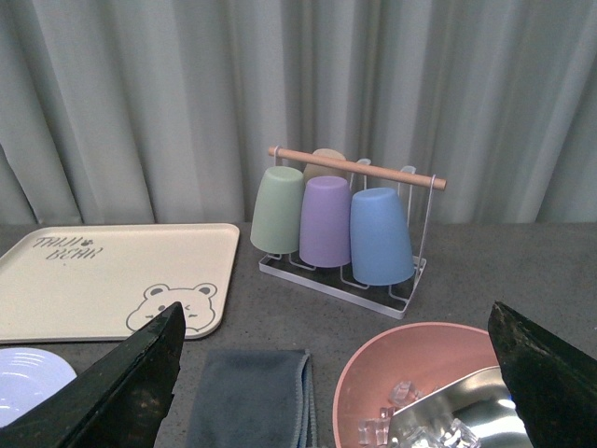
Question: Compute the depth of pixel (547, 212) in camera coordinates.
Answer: 72 cm

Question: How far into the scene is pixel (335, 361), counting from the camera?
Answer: 43 cm

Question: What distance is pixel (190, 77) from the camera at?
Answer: 57 cm

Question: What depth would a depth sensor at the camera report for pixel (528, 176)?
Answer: 67 cm

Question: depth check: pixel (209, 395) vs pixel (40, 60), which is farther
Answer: Pixel (40, 60)

